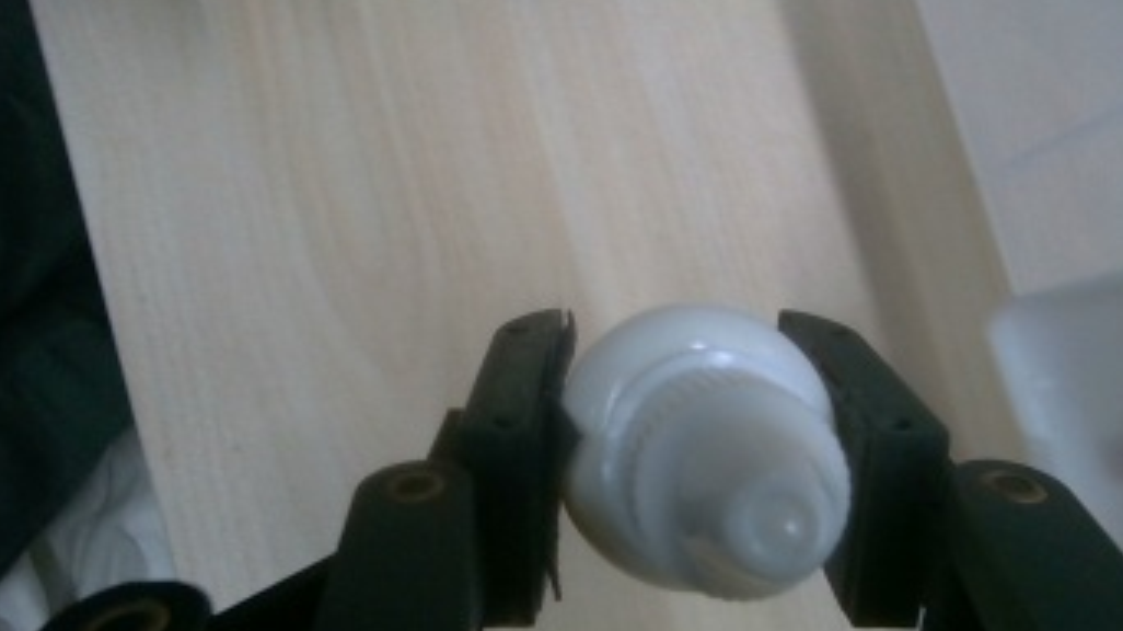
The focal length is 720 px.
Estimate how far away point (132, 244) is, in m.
0.172
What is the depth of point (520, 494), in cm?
7.6
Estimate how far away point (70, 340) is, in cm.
22.0
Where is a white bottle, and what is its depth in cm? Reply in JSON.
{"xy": [707, 478], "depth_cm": 7.0}
